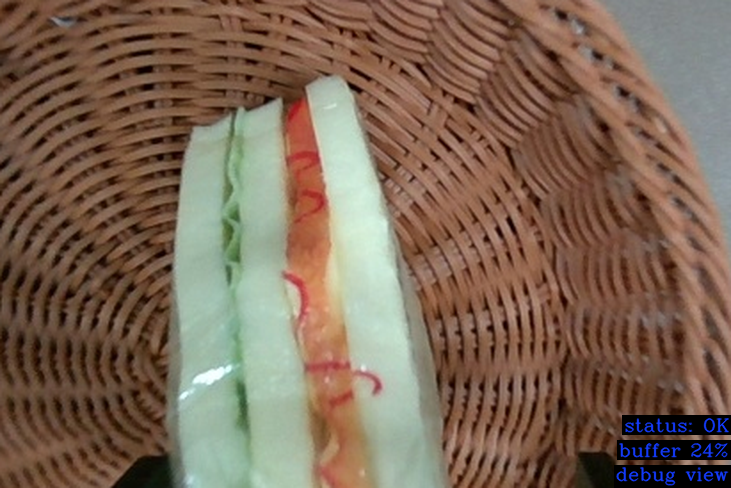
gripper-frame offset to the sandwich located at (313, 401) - Left by 19 mm / up by 26 mm / back by 21 mm
